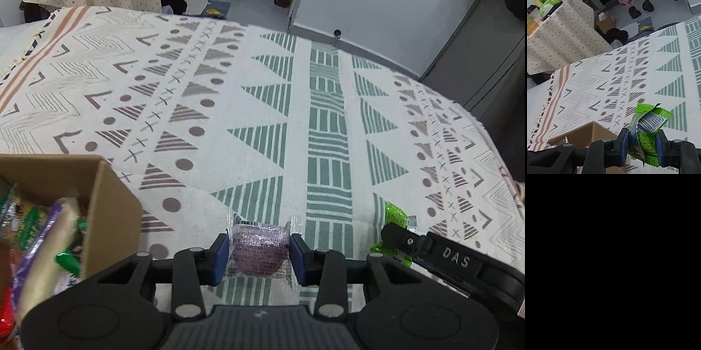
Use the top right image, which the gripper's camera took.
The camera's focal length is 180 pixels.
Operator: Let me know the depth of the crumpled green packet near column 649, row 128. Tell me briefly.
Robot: I'd say 5.1 inches.
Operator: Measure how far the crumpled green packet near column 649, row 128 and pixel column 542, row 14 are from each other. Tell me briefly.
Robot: Around 37.4 inches, point to point.
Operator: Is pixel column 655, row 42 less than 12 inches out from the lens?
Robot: no
